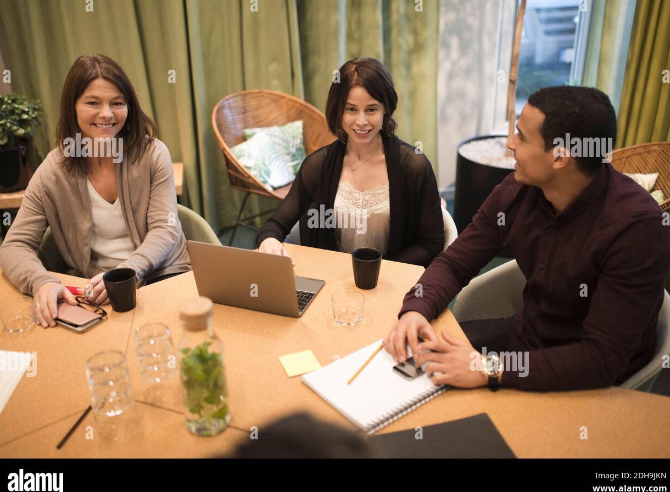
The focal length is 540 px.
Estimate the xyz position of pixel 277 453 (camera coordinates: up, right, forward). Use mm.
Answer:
(-387, -108, 1013)

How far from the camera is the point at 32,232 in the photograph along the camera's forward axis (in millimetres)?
1776

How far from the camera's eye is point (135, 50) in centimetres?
320

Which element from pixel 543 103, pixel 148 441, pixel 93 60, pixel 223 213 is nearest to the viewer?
pixel 148 441

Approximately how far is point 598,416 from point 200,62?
302 cm

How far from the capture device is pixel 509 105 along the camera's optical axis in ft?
10.9

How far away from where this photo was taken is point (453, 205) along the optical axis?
3.93 meters

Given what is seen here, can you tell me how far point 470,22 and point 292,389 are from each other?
11.2ft

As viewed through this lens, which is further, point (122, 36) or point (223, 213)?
point (223, 213)

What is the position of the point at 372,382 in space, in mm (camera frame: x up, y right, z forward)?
(-299, 81, 1188)

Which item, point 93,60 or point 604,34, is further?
point 604,34

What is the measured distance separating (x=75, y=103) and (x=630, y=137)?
104 inches

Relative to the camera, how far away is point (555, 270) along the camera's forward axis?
140cm

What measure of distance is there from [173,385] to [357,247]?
109cm

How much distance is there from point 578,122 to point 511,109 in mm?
2196

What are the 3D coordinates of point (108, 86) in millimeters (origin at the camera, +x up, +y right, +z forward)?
(534, -759, 1825)

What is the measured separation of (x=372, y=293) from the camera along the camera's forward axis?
1560 mm

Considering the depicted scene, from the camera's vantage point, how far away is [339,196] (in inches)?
83.3

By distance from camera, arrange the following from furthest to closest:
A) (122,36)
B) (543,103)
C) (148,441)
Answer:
(122,36) > (543,103) > (148,441)

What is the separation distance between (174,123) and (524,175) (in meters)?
2.66

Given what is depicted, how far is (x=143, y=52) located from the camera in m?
3.29

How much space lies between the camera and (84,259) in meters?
1.89

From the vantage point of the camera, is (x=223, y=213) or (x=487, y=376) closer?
(x=487, y=376)
